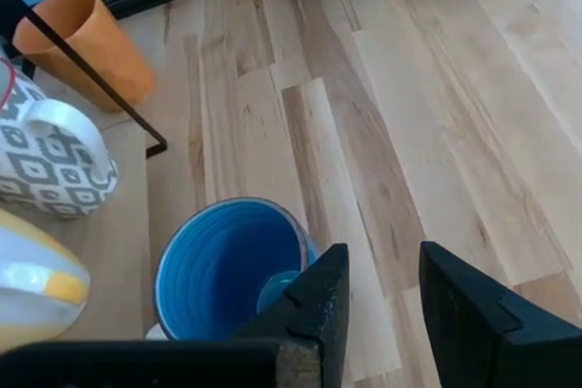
Wrist camera view: which way, up or down, to aim the gripper at the blue mug seen at <228, 264>?
down
Which way and how far, on each of its three axes, should the hand travel to reach the grey-patterned mug seen at <19, 145>? Measure in m. Roughly is fine.
left: 0.21 meters, up: 0.00 meters and forward: 0.13 meters
How far is it, along the gripper's heading, from the fingertips to the blue mug seen at <228, 264>? Measure in m. Roughly is fine.
0.13 meters
